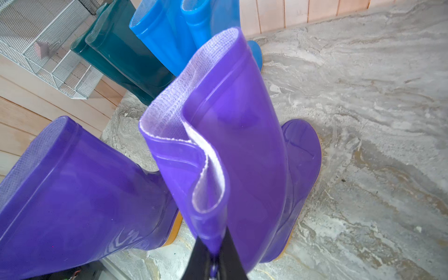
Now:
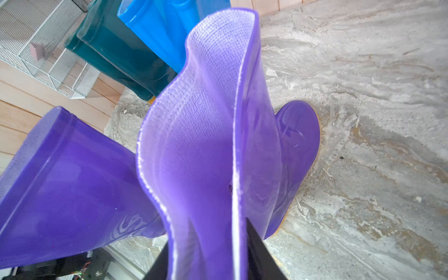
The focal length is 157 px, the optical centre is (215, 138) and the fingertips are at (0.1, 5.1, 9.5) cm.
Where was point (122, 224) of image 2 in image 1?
[118, 237]
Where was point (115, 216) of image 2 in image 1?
[112, 229]
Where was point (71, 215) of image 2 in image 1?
[69, 228]
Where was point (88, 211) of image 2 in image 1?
[86, 224]
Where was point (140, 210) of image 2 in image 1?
[138, 223]
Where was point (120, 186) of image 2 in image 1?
[120, 197]
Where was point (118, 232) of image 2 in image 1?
[114, 246]
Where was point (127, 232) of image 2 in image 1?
[123, 246]
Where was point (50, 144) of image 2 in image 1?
[54, 154]
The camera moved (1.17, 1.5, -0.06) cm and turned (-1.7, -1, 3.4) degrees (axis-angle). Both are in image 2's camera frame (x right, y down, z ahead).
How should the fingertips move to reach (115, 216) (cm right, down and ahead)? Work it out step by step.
Match in image 1: (112, 229)
Lens distortion: small, but non-square pixels can throw off triangulation
Estimated depth: about 22.8 cm
Right of the camera: about -14.4 cm
Down from the camera: about 10.7 cm
From the fingertips = (right, down, depth) - fingertips = (-14.4, 10.7, 22.8) - (0.1, 5.1, 9.5) = (-14.5, 5.6, 13.3) cm
Would the fingertips close on that exact spot? no
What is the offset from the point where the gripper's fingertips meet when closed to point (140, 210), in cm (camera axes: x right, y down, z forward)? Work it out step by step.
Match in image 1: (138, 223)
Lens distortion: small, but non-square pixels can throw off triangulation
Estimated depth: about 26.0 cm
Right of the camera: about -12.3 cm
Down from the camera: about 11.3 cm
From the fingertips = (right, down, depth) - fingertips = (-12.3, 11.3, 26.0) - (0.1, 5.1, 9.5) = (-12.4, 6.2, 16.5) cm
Would the fingertips close on that exact spot? no
